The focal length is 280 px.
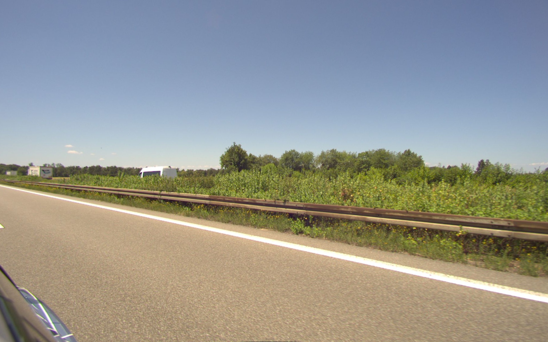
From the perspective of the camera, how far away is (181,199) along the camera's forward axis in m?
10.9

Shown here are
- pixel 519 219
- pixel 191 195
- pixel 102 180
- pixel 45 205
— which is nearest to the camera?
pixel 519 219

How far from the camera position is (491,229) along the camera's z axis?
4.72 m

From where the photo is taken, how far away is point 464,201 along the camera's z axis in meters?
5.96

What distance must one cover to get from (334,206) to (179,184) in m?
9.42

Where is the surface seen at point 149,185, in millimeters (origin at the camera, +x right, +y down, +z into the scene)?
(-6370, 768, 15046)

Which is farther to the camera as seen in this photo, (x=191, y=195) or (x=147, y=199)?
(x=147, y=199)

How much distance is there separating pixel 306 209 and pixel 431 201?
276cm

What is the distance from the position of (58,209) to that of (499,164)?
34246mm

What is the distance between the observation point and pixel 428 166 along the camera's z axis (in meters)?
29.8

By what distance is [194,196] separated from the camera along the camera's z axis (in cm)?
1025

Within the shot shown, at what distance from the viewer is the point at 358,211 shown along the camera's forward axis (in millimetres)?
6248

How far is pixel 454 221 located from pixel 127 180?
18372 millimetres

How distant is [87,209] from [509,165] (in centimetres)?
3397

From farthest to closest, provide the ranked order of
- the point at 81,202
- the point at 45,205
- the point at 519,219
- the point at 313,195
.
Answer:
the point at 81,202
the point at 45,205
the point at 313,195
the point at 519,219

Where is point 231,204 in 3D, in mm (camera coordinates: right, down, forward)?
(-1208, 1068, 9006)

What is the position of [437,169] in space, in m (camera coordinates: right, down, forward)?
(18.17, -0.10, 30.93)

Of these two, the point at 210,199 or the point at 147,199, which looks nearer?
the point at 210,199

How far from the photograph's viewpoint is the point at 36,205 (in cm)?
1405

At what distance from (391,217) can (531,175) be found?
95.2ft

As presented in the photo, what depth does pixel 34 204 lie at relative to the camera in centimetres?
1445

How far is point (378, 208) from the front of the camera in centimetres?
594

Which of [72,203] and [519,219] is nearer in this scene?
[519,219]
